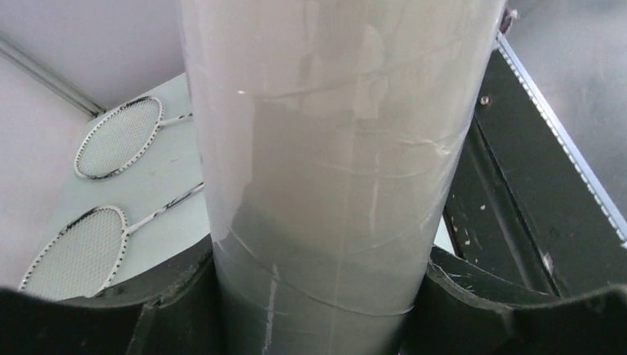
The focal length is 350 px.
depth at pixel x=246, y=173: 65 millimetres.
nearer of pixel x=163, y=13 and pixel x=453, y=105: Pixel x=453, y=105.
nearer of pixel x=175, y=315 and pixel x=169, y=30: Pixel x=175, y=315.
